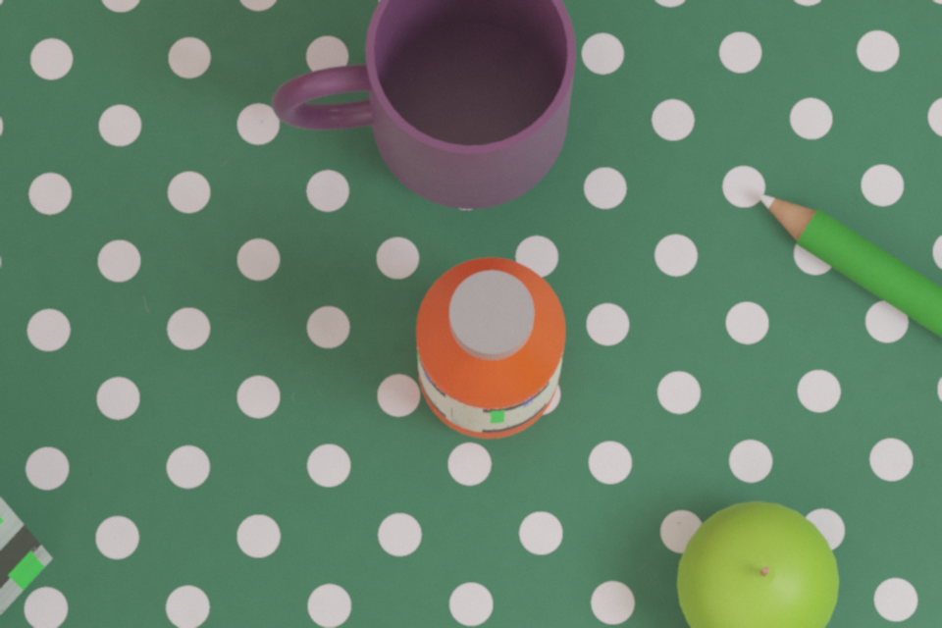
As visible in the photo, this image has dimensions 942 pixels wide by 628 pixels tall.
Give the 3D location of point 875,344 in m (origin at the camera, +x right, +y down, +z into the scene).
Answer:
(0.155, 0.012, 1.441)

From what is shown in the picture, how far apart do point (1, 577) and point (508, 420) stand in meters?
0.20

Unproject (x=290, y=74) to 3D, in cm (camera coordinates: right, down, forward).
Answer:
(-7.0, -9.3, 146.0)

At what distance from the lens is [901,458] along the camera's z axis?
4.700ft

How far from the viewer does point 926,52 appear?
146.3 cm

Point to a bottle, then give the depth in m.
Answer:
(490, 346), 1.322 m

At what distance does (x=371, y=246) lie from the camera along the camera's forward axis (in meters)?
1.45

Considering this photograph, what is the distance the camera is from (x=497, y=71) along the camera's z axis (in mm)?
1456

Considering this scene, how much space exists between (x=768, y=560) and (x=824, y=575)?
0.077 feet

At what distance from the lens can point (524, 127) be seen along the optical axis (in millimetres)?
1452

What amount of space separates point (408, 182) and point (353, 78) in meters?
0.08

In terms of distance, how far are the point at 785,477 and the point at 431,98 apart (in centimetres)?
20.0

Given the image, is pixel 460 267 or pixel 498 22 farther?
pixel 498 22

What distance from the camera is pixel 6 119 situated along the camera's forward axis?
145.6 centimetres

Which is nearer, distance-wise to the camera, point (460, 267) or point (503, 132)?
point (460, 267)

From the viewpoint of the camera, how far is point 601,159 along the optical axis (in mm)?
1454

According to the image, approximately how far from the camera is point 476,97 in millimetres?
1454
